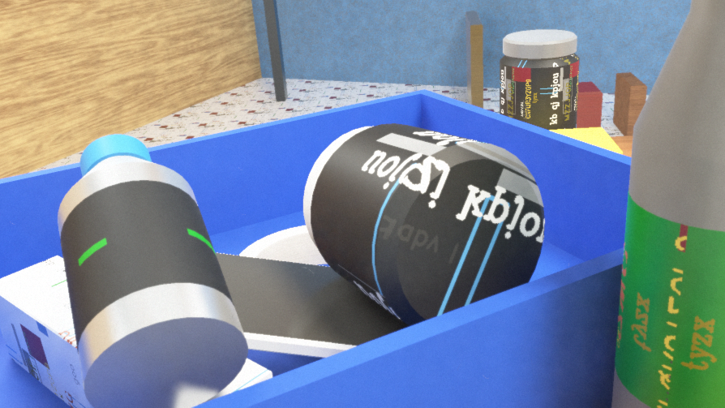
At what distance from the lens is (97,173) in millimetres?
269

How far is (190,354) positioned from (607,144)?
1.311 feet

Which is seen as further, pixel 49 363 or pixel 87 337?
pixel 49 363

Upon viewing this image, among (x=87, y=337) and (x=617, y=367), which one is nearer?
(x=87, y=337)

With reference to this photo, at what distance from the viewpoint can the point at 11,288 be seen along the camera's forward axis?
358 mm

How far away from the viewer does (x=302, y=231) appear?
1.472ft

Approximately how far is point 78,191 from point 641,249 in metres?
0.21

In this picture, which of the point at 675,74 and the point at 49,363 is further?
the point at 49,363

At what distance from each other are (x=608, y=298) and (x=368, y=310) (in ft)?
0.36

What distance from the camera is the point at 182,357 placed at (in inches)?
9.29

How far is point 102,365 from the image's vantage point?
22.2 centimetres

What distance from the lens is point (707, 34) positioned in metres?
0.21

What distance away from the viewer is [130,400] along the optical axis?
0.789 feet

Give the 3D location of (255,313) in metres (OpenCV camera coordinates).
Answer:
(-0.049, 0.050, 0.320)

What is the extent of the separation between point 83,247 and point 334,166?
119mm

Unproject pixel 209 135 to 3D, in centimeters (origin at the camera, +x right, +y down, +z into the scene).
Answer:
(-10.8, -4.8, 49.4)

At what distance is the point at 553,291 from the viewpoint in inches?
10.57
